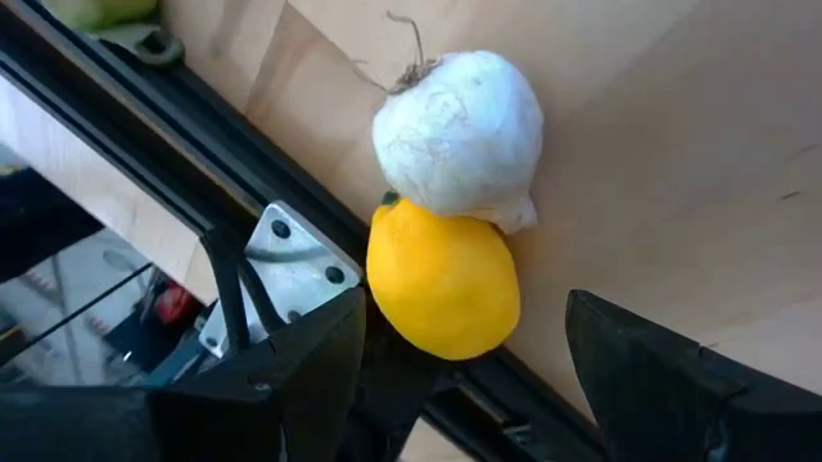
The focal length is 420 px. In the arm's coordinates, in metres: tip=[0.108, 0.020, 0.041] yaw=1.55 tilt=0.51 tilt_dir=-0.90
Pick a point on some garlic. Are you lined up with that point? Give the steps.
Garlic: pixel (459, 131)
Spot straight below the gripper: (481, 247)
Gap right in the image ≈ -0.007 m
Gap up in the image ≈ 0.040 m
Image right, in the arm's axes = (cos(yaw), sin(yaw)) = (cos(1.55), sin(1.55)) = (0.021, 1.000)
Image up, in the arm's axes = (-sin(yaw), cos(yaw)) = (-1.000, 0.021)
Move = gap right × image right + gap up × image up = -0.007 × (0.021, 1.000) + 0.040 × (-1.000, 0.021) = (-0.040, -0.006) m
Goal = tip + move = (0.108, 0.020) + (-0.040, -0.006) = (0.068, 0.014) m
Distance to move = √((-0.040)² + (-0.006)²) = 0.040 m
Lined up (within 0.02 m)? 0.040 ≥ 0.02, so no
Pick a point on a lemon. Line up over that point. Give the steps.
Lemon: pixel (442, 282)
Spot straight below the gripper: (481, 247)
Gap right in the image ≈ -0.008 m
Gap up in the image ≈ -0.008 m
Image right, in the arm's axes = (cos(yaw), sin(yaw)) = (cos(1.55), sin(1.55)) = (0.021, 1.000)
Image up, in the arm's axes = (-sin(yaw), cos(yaw)) = (-1.000, 0.021)
Move = gap right × image right + gap up × image up = -0.008 × (0.021, 1.000) + (-0.008) × (-1.000, 0.021) = (0.008, -0.008) m
Goal = tip + move = (0.108, 0.020) + (0.008, -0.008) = (0.116, 0.012) m
Distance to move = √(0.008² + (-0.008)²) = 0.011 m
Lined up already (within 0.02 m)? 0.011 < 0.02, so yes
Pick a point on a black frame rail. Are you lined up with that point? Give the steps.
Black frame rail: pixel (193, 167)
Spot straight below the gripper: (481, 247)
Gap right in the image ≈ -0.146 m
Gap up in the image ≈ -0.013 m, after correcting for the viewing angle (in raw pixels, the point is above the landing spot)
Image right, in the arm's axes = (cos(yaw), sin(yaw)) = (cos(1.55), sin(1.55)) = (0.021, 1.000)
Image up, in the arm's axes = (-sin(yaw), cos(yaw)) = (-1.000, 0.021)
Move = gap right × image right + gap up × image up = -0.146 × (0.021, 1.000) + (-0.013) × (-1.000, 0.021) = (0.010, -0.146) m
Goal = tip + move = (0.108, 0.020) + (0.010, -0.146) = (0.118, -0.126) m
Distance to move = √(0.010² + (-0.146)²) = 0.146 m
Lined up (within 0.02 m)? 0.146 ≥ 0.02, so no
